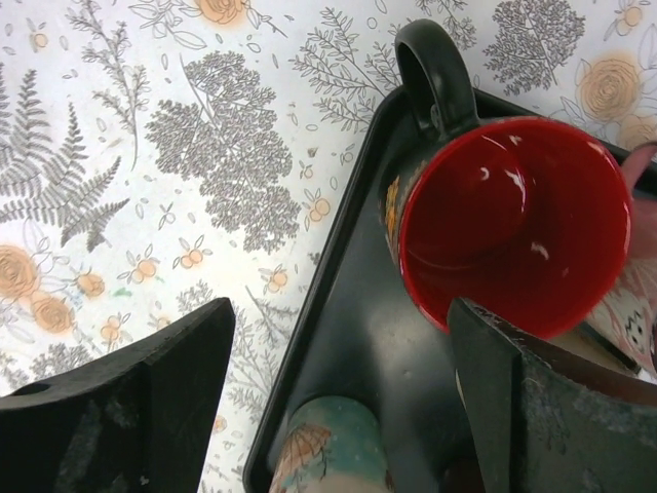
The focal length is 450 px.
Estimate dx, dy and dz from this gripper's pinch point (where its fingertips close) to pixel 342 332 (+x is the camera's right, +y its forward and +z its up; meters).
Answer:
(0.006, 0.178, -0.043)

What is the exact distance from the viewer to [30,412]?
0.182 ft

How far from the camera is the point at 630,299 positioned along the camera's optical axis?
0.207 metres

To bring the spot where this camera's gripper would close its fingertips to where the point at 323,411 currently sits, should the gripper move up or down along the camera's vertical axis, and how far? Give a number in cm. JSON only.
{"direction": "down", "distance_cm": 10.0}

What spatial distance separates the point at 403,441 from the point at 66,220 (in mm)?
301

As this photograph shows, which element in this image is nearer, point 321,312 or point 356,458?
point 356,458

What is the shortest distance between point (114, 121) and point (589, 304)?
295 mm

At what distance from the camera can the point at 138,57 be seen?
281 millimetres

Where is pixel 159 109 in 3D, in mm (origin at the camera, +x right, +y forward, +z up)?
(-109, 289, 88)

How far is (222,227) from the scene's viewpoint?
1.013 feet

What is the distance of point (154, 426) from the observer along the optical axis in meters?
0.089

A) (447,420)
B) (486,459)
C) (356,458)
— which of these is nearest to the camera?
(486,459)

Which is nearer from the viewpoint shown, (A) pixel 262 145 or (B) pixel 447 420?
(A) pixel 262 145

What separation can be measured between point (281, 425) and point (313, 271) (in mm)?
130

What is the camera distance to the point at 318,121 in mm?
289

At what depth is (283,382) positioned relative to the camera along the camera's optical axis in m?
0.334

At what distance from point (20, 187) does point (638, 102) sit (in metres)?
0.414

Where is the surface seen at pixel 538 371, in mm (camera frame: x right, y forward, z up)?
(40, 82, -24)

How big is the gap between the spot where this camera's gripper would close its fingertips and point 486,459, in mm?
63

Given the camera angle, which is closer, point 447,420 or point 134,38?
point 134,38

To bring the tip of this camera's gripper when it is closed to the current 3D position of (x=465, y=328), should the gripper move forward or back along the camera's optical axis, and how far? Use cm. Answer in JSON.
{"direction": "back", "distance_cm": 2.0}

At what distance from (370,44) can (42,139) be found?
222 millimetres

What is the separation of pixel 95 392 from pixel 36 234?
29.5cm

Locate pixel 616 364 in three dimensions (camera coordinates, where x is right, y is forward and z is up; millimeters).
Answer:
(169, 252, -69)

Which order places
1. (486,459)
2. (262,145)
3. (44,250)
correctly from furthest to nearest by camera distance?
1. (44,250)
2. (262,145)
3. (486,459)

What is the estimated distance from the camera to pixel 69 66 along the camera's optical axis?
0.284 meters

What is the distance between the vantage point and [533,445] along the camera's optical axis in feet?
0.271
